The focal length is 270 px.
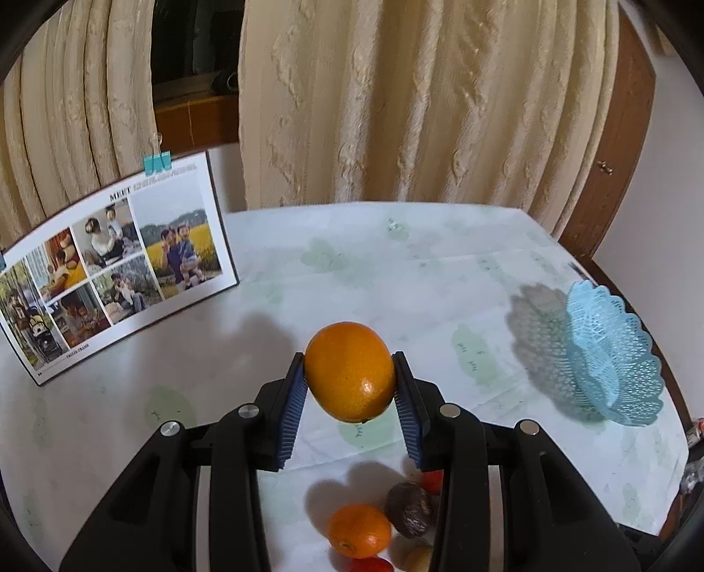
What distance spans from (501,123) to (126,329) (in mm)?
926

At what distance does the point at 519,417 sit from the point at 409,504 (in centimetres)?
14.2

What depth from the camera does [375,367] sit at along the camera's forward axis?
101 millimetres

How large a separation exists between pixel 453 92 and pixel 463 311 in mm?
532

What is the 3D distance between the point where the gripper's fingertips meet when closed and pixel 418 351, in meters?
0.127

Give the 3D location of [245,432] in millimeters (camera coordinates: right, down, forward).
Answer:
(-29, 40, 65)

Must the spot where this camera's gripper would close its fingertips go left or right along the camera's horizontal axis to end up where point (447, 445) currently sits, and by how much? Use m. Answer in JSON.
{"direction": "right", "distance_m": 0.028}

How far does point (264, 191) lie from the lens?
1.808 feet

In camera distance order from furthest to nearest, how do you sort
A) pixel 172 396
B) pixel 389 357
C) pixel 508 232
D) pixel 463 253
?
pixel 508 232 > pixel 463 253 > pixel 172 396 > pixel 389 357

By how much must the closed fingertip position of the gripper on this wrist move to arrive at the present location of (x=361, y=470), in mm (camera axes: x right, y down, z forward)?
(9, 92, 30)

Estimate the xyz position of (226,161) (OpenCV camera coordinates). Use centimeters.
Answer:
(-27.8, -29.4, 52.1)

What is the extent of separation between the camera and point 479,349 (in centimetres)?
24.5

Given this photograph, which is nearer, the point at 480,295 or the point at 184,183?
the point at 184,183

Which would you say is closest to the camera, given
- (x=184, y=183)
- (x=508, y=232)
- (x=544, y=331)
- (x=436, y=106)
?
(x=184, y=183)

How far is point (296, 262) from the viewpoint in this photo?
30.5 cm

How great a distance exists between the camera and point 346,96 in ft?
1.265

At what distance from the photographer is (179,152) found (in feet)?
1.482

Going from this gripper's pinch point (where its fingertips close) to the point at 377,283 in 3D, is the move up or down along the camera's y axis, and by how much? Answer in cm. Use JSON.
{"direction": "up", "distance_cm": 4.3}

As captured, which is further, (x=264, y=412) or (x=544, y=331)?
(x=544, y=331)

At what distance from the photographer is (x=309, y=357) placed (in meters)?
0.109

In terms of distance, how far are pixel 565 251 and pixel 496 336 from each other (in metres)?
0.367

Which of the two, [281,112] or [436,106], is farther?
[436,106]

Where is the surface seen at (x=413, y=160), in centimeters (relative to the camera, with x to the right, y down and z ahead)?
(13.8, -28.0, 52.3)

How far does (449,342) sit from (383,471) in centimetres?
13.8

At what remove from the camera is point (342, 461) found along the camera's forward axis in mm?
164

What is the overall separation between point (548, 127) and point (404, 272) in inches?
30.29

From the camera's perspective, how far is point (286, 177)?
0.549 meters
